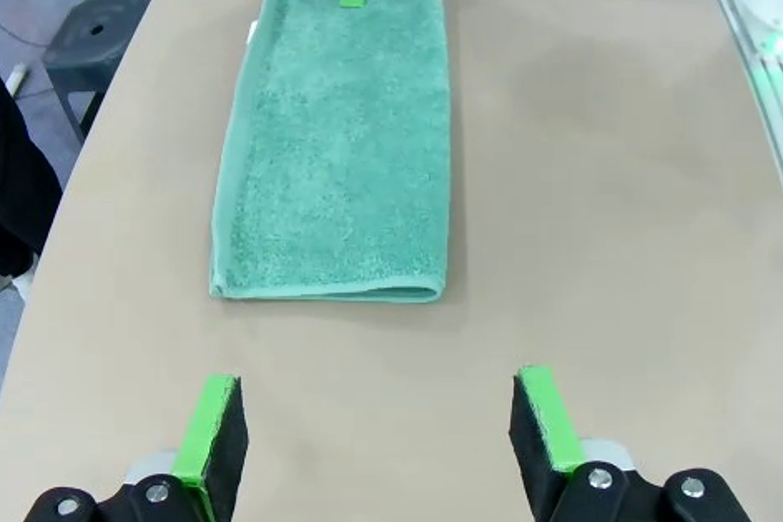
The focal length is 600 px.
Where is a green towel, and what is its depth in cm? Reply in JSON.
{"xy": [334, 175], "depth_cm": 44.0}
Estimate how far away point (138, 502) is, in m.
0.090
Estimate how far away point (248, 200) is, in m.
0.438
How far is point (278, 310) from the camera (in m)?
0.403
